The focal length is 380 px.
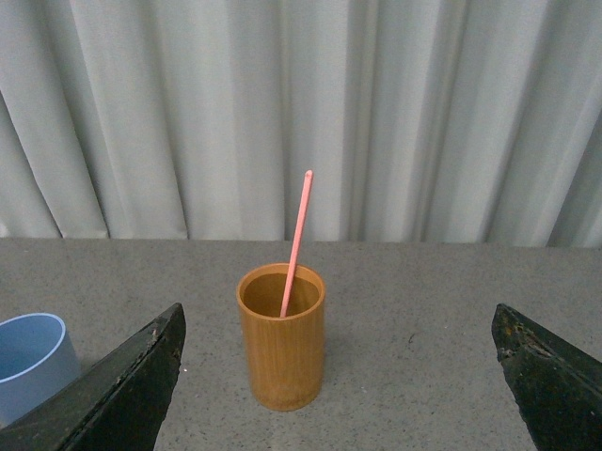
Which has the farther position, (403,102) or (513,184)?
(513,184)

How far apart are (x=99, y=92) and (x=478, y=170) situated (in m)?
0.586

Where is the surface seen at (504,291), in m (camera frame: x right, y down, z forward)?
(0.297, 0.090, 0.543)

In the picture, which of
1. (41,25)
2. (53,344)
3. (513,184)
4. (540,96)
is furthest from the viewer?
(513,184)

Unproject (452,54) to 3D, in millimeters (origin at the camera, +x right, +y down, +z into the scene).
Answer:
(226, -262, 552)

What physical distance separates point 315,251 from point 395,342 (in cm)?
22.3

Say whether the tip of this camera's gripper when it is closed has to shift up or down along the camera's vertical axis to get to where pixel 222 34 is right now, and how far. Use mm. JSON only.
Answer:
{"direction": "up", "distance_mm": 285}

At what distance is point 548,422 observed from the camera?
80 millimetres

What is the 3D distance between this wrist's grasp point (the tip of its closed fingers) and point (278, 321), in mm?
222

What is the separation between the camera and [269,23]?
0.498 meters

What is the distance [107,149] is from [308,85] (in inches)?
12.53

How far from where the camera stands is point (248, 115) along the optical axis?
0.542m

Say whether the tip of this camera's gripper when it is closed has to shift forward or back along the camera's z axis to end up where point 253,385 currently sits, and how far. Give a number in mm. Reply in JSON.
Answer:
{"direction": "forward", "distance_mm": 277}

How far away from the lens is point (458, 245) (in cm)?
65.3

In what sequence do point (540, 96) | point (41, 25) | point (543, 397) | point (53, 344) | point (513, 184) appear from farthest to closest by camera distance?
point (513, 184)
point (540, 96)
point (41, 25)
point (53, 344)
point (543, 397)

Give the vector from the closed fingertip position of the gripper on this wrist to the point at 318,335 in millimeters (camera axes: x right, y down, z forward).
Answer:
(8, 77, 251)

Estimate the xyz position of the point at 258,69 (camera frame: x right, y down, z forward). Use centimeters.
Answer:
(-5.9, -22.2, 51.7)

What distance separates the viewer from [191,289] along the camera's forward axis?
54.3 cm

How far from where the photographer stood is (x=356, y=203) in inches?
26.08

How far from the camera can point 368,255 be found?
62.3 centimetres

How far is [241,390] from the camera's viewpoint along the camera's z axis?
399 millimetres

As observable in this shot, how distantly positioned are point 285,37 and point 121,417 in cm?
55.0

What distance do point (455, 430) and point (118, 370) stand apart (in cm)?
38.2

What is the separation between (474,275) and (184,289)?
43.9 cm

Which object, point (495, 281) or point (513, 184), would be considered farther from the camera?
point (513, 184)

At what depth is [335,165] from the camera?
59.4cm

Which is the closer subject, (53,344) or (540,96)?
(53,344)
